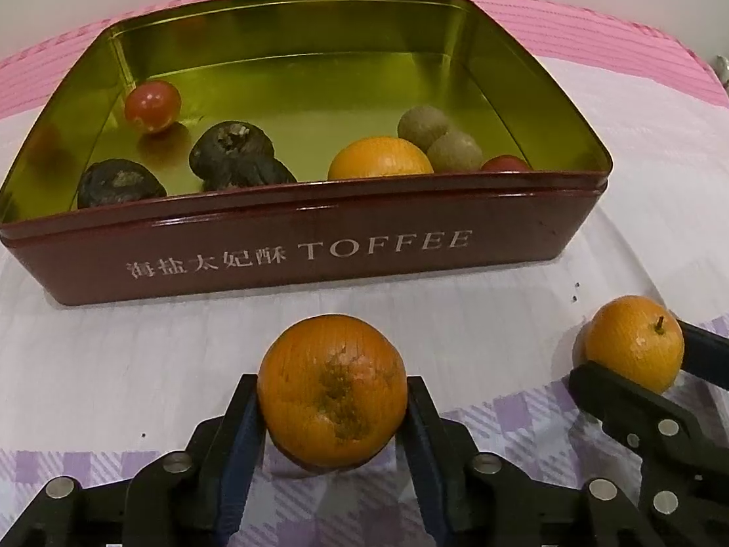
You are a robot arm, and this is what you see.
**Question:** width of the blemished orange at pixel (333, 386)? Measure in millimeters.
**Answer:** 39 mm.

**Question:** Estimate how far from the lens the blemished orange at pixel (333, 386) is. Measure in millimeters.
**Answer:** 97 mm.

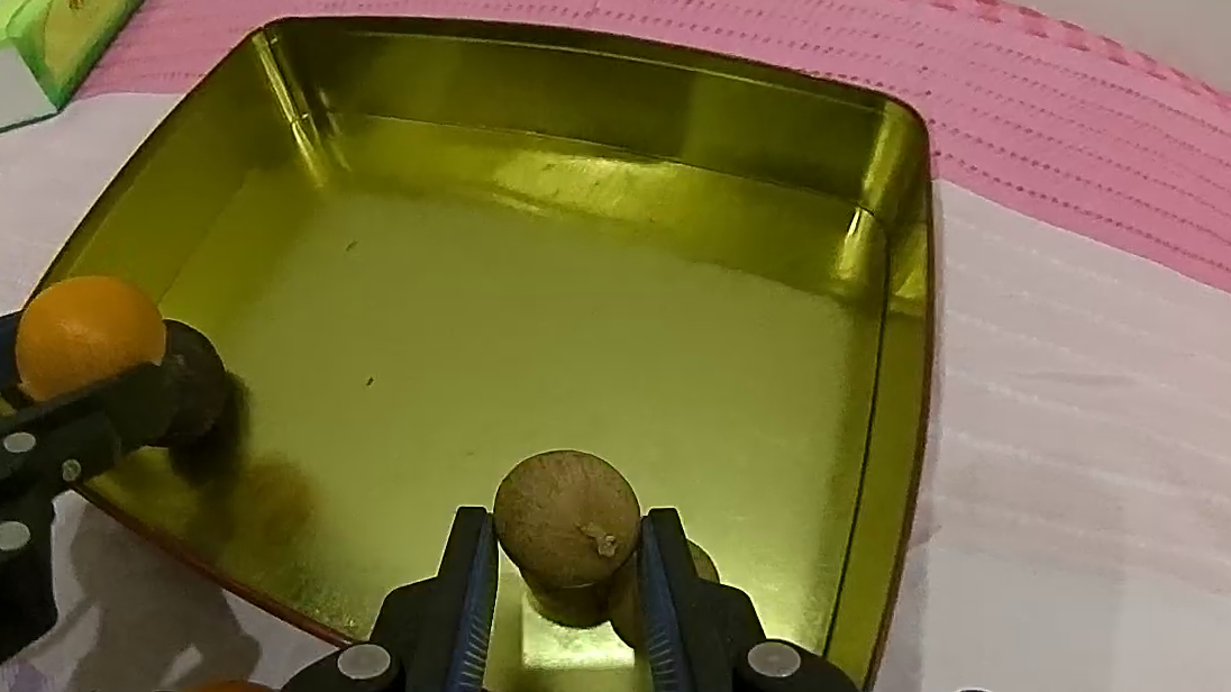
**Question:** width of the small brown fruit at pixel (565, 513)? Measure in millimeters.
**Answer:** 25 mm.

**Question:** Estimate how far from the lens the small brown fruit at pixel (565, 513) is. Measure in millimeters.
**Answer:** 112 mm.

